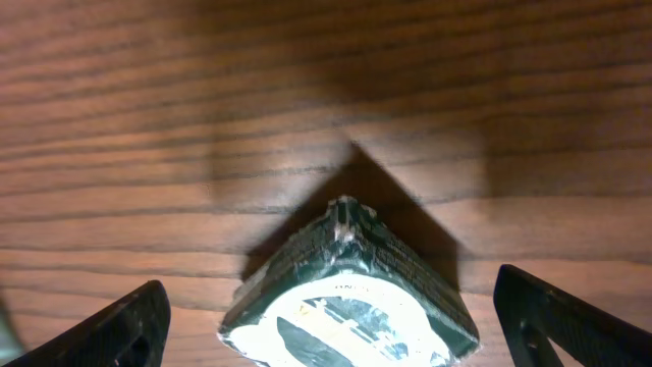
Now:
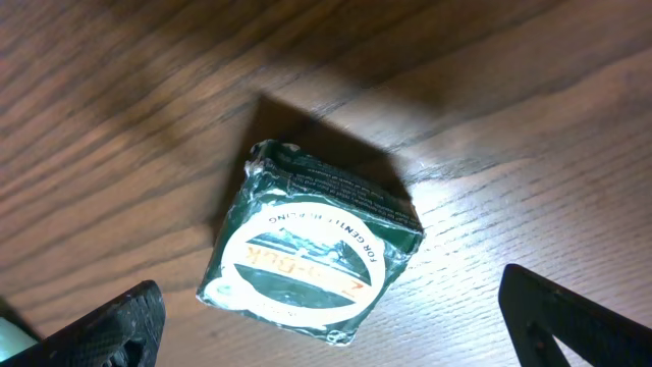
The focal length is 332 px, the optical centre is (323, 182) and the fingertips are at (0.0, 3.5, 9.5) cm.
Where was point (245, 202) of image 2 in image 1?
[321, 263]
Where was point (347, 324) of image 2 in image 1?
out of view
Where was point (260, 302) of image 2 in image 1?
[282, 358]
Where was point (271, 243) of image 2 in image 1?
[325, 307]
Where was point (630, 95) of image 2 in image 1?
out of view
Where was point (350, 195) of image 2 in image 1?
[424, 285]
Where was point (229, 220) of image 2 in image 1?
[294, 274]
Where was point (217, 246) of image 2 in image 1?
[265, 292]
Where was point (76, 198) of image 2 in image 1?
[126, 182]
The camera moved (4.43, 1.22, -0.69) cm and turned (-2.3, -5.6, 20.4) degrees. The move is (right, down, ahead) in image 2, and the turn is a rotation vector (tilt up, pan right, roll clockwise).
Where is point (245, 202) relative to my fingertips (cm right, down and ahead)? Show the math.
Same point in image 1: (321, 263)
Lens distortion: small
Corrected for the turn = (321, 263) rotated by (2.3, 5.6, -20.4) degrees = (379, 240)
Parallax in x = 379 - 245 = 134 px
Pixels from centre = 379 - 323 = 56 px
Depth = (focal length * move right - pixels from centre * move ahead) / parallax = (332 * 4.43 - 56 * (-0.69)) / 134 = (1470.76 - (-38.64)) / 134 = 1509.4 / 134 = 11.3 cm
Right of the camera = (x - centre x) * depth / focal length = (245 - 323) * 11.3 / 332 = -2.7 cm
Down from the camera = (y - centre y) * depth / focal length = (202 - 182) * 11.3 / 332 = 0.7 cm
Offset = (right, down, depth) - fingertips = (-2.7, 0.7, 11.3) - (0.0, 3.5, 9.5) = (-2.7, -2.8, 1.8) cm
Between the fingers? no
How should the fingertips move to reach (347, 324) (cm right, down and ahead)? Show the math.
Same point in image 1: out of view, so can't triangulate
Depth ~ 12.1 cm
Right of the camera = (x - centre x) * depth / focal length = (347 - 323) * 12.1 / 332 = 0.9 cm
Down from the camera = (y - centre y) * depth / focal length = (324 - 182) * 12.1 / 332 = 5.2 cm
Offset = (right, down, depth) - fingertips = (0.9, 5.2, 12.1) - (0.0, 3.5, 9.5) = (0.9, 1.7, 2.6) cm
Between the fingers? no
